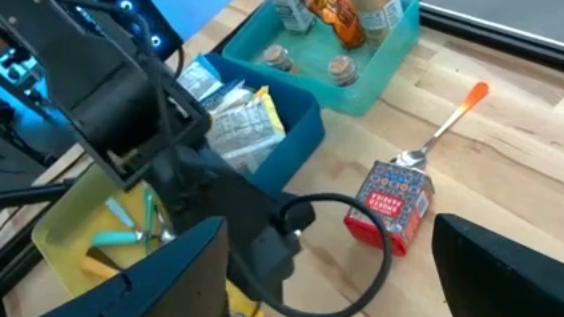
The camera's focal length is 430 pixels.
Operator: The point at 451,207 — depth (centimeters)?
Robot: 45.7 centimeters
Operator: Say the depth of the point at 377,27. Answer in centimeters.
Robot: 57.8 centimeters
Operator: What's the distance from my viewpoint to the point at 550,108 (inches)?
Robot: 18.5 inches
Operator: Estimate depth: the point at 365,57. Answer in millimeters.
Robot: 634 millimeters
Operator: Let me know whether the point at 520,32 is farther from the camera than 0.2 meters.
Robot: yes
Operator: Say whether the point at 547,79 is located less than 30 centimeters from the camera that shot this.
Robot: no
